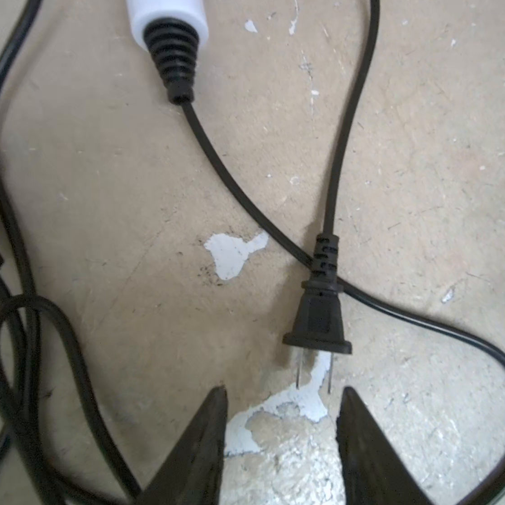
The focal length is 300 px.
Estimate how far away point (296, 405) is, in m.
0.132
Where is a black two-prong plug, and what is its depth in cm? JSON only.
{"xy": [317, 332], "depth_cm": 12.1}
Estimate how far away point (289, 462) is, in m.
0.129
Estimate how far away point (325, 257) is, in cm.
13.1
